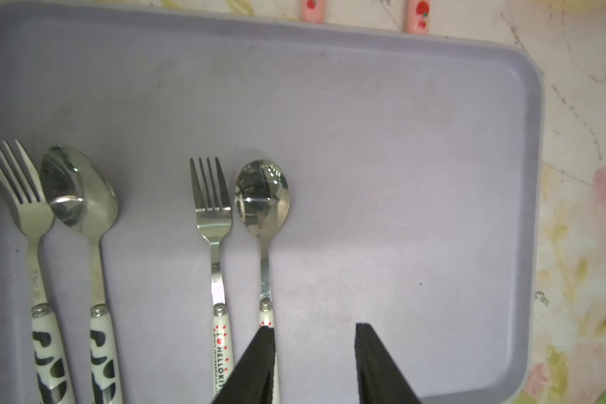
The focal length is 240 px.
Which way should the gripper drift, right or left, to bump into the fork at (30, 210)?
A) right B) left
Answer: B
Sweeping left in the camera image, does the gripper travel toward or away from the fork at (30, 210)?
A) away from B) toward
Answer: B
